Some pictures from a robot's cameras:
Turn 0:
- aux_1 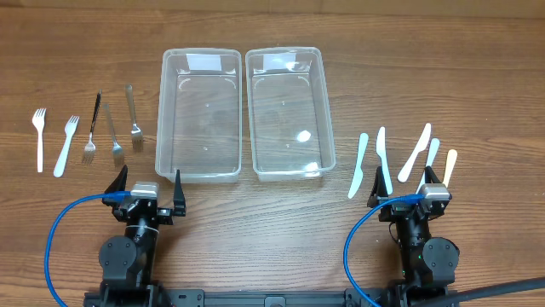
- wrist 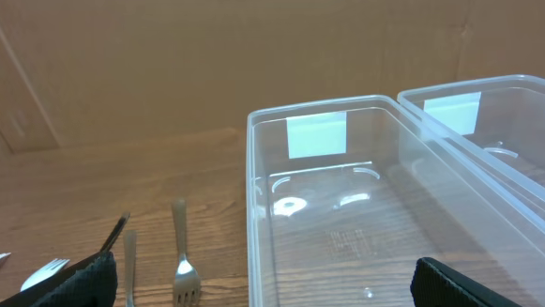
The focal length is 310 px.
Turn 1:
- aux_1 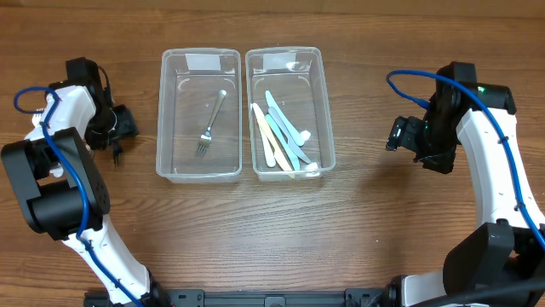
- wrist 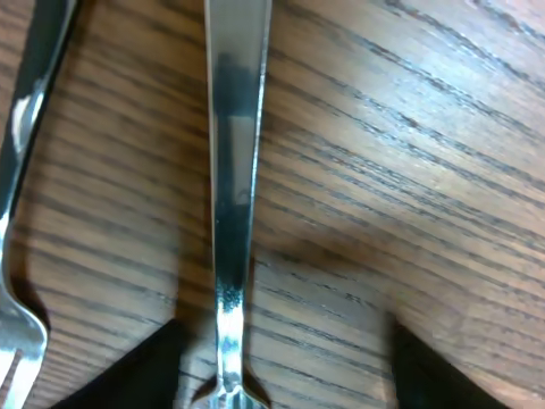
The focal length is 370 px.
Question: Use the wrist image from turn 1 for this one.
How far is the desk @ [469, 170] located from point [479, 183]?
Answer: 0.004 metres

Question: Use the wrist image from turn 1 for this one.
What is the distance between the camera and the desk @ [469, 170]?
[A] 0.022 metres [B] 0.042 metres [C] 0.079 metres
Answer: [C] 0.079 metres

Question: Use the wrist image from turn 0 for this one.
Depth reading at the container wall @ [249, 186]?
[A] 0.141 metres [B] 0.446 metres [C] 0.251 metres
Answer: [C] 0.251 metres

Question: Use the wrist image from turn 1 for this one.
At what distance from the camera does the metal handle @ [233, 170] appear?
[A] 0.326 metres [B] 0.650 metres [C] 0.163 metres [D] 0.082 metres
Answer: [D] 0.082 metres

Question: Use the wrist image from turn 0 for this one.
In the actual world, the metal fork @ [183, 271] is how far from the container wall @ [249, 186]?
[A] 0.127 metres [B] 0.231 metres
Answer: [A] 0.127 metres

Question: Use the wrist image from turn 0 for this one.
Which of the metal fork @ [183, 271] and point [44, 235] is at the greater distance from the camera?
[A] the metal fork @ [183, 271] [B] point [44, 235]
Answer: [B] point [44, 235]

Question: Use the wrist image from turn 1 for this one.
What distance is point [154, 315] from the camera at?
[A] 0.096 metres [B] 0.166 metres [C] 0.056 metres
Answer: [A] 0.096 metres

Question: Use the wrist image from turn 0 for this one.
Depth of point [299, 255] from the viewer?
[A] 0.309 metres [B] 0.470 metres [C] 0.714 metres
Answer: [A] 0.309 metres

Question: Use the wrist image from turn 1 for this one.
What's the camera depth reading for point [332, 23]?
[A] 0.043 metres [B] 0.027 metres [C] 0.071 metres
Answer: [C] 0.071 metres

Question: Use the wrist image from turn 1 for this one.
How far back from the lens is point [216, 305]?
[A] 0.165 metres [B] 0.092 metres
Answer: [B] 0.092 metres

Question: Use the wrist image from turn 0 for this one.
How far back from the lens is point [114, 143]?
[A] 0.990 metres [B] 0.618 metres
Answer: [B] 0.618 metres

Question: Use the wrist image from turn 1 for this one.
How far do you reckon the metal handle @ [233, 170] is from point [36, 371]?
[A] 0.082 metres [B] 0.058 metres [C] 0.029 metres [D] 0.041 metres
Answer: [A] 0.082 metres

